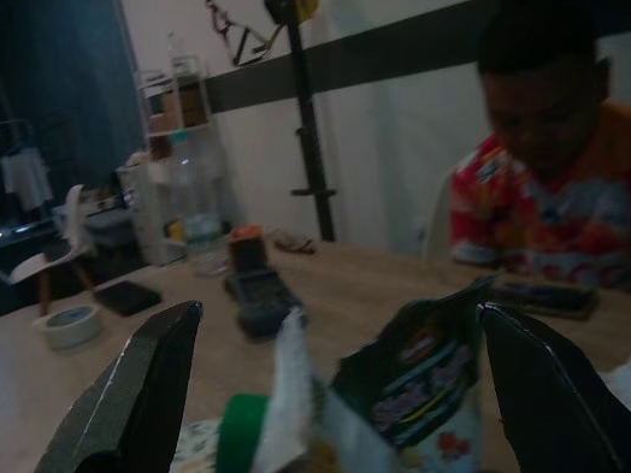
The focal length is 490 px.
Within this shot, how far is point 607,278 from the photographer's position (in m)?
0.732

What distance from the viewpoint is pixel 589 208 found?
710mm

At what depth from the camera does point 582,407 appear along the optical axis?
0.076 meters

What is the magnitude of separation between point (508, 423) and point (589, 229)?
718mm

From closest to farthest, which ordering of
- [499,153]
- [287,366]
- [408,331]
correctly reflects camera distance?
[287,366], [408,331], [499,153]

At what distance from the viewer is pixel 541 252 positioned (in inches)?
30.66

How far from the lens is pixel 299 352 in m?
0.149

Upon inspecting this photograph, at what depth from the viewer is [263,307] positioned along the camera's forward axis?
2.183 ft

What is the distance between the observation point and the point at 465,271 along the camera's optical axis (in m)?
0.769

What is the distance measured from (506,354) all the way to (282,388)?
6.4 cm

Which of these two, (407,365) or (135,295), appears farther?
(135,295)

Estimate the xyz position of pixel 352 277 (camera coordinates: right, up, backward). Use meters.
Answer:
(0.061, -0.068, -0.823)

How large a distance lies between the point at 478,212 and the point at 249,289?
0.402 meters

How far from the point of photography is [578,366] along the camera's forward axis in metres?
0.082

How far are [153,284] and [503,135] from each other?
2.250 ft

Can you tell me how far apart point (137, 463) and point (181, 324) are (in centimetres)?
2.8

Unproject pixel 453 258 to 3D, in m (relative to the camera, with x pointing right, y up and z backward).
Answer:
(0.242, -0.038, -0.870)

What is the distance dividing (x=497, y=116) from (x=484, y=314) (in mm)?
649

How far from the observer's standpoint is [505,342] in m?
0.099

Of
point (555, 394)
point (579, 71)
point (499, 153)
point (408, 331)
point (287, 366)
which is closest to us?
point (555, 394)

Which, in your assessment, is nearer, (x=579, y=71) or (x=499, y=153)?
(x=579, y=71)

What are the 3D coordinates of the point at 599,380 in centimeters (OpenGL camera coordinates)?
(4.5, -2.3, -8.0)

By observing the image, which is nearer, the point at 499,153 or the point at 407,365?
the point at 407,365
